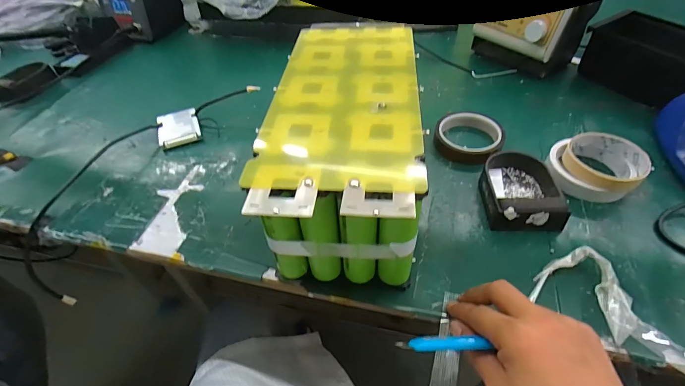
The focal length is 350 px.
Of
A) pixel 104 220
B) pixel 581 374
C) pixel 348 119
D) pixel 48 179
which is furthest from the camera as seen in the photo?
pixel 48 179

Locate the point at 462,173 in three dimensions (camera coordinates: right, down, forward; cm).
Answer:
(15.5, -2.5, 45.0)

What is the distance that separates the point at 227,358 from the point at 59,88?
60.9 cm

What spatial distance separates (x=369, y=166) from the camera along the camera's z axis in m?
0.26

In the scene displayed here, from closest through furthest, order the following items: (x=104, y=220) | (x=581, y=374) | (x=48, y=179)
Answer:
(x=581, y=374)
(x=104, y=220)
(x=48, y=179)

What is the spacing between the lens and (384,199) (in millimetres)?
241

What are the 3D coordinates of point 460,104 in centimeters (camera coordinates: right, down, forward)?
(18.6, -13.9, 54.9)

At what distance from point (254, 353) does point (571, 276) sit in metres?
0.43

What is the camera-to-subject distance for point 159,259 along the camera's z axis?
1.300ft

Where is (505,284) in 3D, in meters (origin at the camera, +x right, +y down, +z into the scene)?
(0.135, 0.075, 0.287)

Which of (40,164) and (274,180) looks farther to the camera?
(40,164)

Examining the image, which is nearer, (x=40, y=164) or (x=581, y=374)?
(x=581, y=374)

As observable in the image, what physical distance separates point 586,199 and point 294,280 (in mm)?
348

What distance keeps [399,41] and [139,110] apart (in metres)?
0.47

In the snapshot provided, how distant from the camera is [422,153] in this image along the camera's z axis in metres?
0.27

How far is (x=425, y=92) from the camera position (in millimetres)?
575

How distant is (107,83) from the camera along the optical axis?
67.5 cm

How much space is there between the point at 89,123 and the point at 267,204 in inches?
20.16

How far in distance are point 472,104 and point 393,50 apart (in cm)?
21.8

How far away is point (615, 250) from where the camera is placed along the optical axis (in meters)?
0.36

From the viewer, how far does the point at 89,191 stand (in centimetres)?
46.3

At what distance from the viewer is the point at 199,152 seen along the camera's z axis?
0.52 meters

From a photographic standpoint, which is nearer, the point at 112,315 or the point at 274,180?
the point at 274,180
